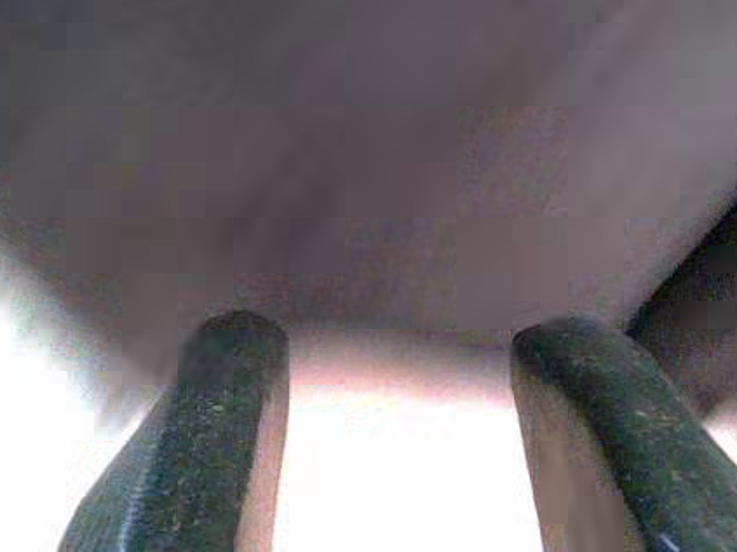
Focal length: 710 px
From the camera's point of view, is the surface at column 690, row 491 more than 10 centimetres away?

No

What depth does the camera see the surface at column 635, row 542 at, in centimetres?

~6 centimetres

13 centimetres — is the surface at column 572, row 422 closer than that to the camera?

Yes

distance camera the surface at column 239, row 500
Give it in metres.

~0.06 metres

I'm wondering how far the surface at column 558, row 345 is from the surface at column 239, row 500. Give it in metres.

~0.04 metres

